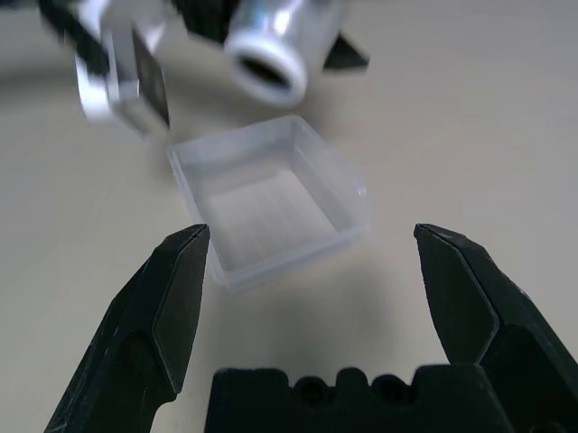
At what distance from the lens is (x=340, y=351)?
19.2 centimetres

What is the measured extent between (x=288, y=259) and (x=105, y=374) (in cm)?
16.3

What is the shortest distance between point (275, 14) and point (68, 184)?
225 mm

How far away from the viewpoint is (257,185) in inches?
11.07

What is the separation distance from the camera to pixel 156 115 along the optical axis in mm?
194

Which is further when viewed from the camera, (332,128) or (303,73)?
(332,128)

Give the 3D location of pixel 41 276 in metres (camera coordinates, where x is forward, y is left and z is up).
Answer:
(0.229, 0.154, -0.040)

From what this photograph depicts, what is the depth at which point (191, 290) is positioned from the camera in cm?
10.6

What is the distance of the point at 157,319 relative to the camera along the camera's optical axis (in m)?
0.080

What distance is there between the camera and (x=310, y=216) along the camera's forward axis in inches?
10.16

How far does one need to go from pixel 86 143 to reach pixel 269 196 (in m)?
0.193

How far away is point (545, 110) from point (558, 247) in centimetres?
20.1

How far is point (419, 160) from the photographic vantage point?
30.4cm

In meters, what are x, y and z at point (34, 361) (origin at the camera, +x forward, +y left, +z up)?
(0.191, 0.133, -0.080)

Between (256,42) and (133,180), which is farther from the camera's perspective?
(133,180)

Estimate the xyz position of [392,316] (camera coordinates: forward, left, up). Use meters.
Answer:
(0.206, -0.066, -0.059)

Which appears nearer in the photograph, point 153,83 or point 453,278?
point 453,278

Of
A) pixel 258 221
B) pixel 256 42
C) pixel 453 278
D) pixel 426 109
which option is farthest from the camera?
pixel 426 109

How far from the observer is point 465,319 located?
0.089 meters

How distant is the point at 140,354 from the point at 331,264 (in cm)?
16.8

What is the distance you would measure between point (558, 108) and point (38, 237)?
0.492m

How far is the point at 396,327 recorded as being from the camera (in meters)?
0.200

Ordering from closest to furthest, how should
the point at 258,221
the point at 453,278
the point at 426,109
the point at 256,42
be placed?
the point at 453,278 → the point at 256,42 → the point at 258,221 → the point at 426,109
